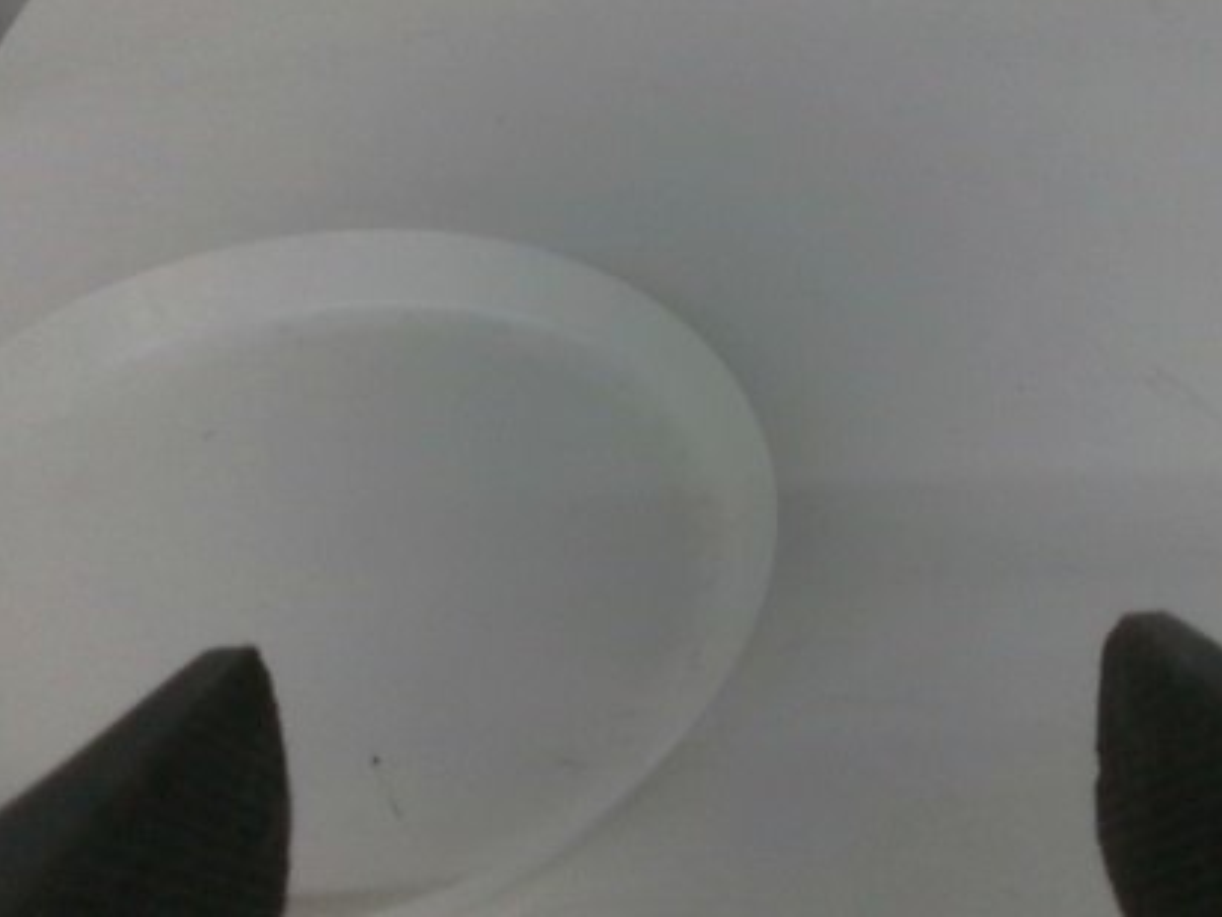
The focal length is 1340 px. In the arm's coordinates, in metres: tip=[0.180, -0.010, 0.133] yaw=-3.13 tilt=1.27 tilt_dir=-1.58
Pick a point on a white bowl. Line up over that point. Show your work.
White bowl: at (274, 577)
Spot straight below the gripper: below the image
Gap right in the image ≈ -0.083 m
Gap up in the image ≈ 0.120 m
Image right, in the arm's axes = (cos(yaw), sin(yaw)) = (cos(-3.13), sin(-3.13)) = (-1.000, -0.012)
Image up, in the arm's axes = (-sin(yaw), cos(yaw)) = (0.012, -1.000)
Move = gap right × image right + gap up × image up = -0.083 × (-1.000, -0.012) + 0.120 × (0.012, -1.000) = (0.084, -0.119) m
Goal = tip + move = (0.180, -0.010) + (0.084, -0.119) = (0.264, -0.129) m
Length of the move = √(0.084² + (-0.119)²) = 0.146 m
Lined up before the move (within 0.02 m)? 0.146 ≥ 0.02, so no
